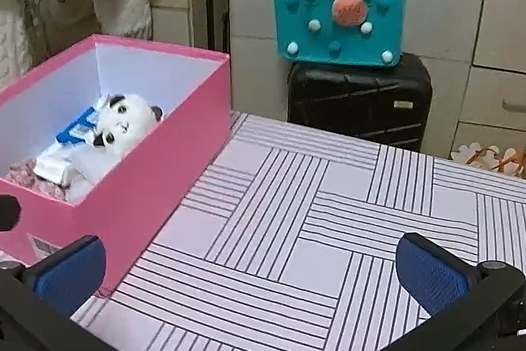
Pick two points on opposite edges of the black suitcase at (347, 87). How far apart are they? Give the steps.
Actual size ≈ 34.5 cm
Endpoints: (290, 75), (429, 106)
Size in pixels = √((429 - 290)² + (106 - 75)²) = 142 px
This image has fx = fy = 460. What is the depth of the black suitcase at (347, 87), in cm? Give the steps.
Depth = focal length × actual size / size in pixels = 460 × 34.5 / 142 = 111.8 cm
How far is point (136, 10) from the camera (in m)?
1.363
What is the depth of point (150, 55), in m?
0.550
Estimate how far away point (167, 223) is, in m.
0.437
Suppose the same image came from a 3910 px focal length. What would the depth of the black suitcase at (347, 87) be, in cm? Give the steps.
Depth = focal length × actual size / size in pixels = 3910 × 34.5 / 142 = 950.0 cm
